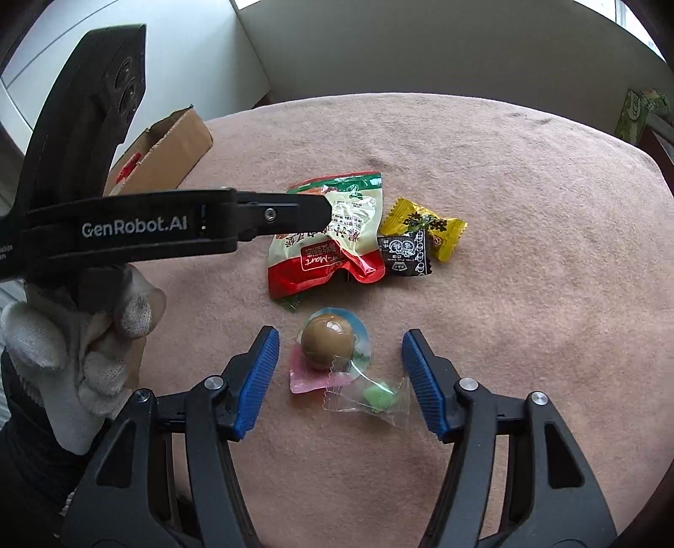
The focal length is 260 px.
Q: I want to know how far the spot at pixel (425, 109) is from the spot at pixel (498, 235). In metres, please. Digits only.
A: 0.157
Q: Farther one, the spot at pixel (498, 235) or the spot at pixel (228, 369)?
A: spot at pixel (498, 235)
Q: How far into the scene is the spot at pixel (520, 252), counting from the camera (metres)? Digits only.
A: 0.128
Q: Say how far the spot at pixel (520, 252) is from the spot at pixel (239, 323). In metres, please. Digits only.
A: 0.178
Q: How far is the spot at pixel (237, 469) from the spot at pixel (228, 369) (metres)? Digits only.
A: 0.081
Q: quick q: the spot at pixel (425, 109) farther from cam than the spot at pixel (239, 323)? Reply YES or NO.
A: YES
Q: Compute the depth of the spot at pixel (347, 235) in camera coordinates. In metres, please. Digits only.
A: 0.147
